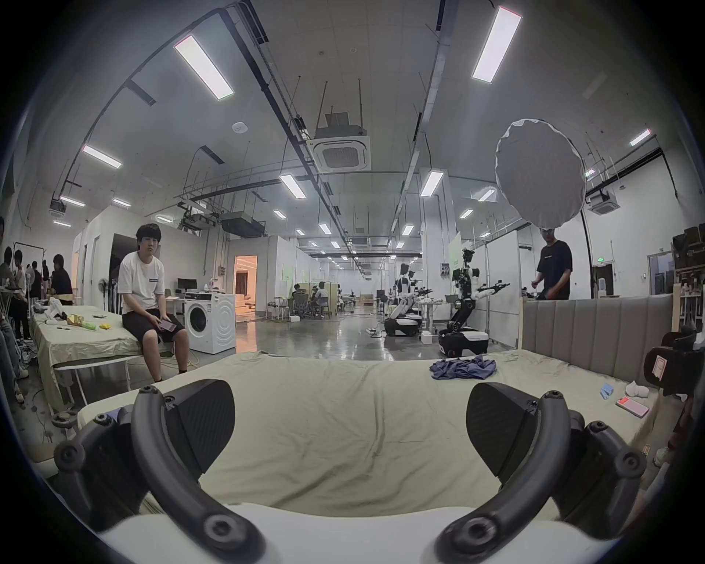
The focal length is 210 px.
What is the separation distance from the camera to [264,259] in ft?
24.198

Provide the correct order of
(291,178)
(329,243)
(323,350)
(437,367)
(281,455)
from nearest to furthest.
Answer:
(281,455), (437,367), (323,350), (291,178), (329,243)

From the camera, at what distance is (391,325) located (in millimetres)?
4330

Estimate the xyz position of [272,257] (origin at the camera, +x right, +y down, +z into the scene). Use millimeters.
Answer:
(-2971, -961, 7354)

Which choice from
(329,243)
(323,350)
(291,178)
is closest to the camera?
(323,350)

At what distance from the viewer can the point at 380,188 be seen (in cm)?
774.3

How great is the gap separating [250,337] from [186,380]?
3533mm

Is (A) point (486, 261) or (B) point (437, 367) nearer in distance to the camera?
(B) point (437, 367)

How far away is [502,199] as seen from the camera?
6973 millimetres

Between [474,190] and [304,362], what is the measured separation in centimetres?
887.7

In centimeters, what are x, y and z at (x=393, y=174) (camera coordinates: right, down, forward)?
(149.0, -391.0, 680.1)

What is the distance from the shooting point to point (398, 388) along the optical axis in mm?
800

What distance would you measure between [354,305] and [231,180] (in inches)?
266.82

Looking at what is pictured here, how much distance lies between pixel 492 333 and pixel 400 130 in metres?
5.406

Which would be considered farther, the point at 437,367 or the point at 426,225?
the point at 426,225

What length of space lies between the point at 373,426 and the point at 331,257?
320.49 inches

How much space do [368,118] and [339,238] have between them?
519.8 centimetres

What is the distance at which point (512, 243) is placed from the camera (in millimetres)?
2508

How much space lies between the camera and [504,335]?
272.3cm

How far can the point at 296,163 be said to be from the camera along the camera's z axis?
18.992 feet

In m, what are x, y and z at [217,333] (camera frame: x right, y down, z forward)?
(-1.866, 0.696, 2.452)

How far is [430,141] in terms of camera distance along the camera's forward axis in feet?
15.993

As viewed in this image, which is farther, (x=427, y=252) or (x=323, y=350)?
(x=427, y=252)
